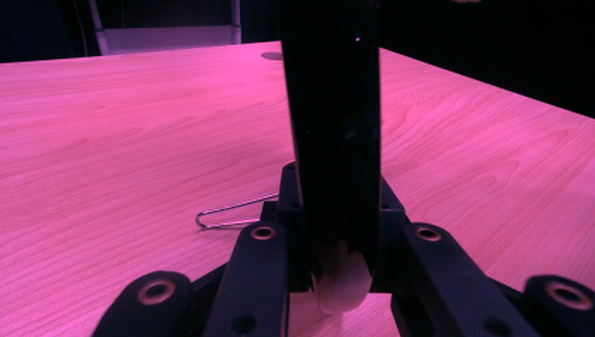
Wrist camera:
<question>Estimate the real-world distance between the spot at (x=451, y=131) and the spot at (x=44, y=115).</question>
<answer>Approximately 41.0 cm</answer>
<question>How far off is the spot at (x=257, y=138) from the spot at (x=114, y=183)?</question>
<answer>Approximately 12.2 cm</answer>
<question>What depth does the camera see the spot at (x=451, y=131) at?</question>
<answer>Approximately 33.7 cm</answer>
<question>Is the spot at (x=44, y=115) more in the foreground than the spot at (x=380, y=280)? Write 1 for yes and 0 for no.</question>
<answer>0</answer>
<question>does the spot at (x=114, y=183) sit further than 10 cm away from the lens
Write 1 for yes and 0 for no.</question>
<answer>1</answer>
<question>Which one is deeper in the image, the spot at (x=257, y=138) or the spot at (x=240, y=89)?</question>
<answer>The spot at (x=240, y=89)</answer>
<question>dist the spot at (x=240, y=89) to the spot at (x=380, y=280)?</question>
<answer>Approximately 33.3 cm</answer>
